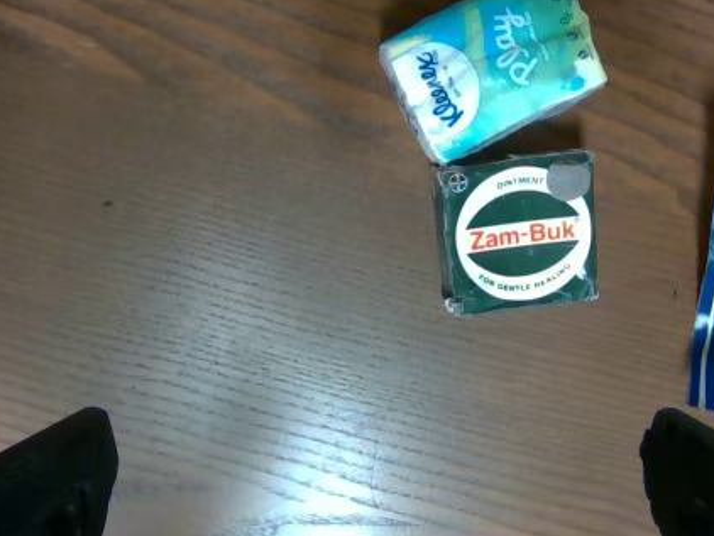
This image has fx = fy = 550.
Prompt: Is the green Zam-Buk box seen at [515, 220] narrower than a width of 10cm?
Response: Yes.

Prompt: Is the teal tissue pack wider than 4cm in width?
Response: Yes.

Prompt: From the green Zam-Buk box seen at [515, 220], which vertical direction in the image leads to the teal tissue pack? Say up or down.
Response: up

